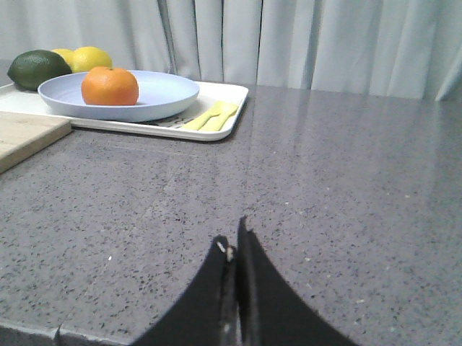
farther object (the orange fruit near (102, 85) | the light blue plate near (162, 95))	The light blue plate
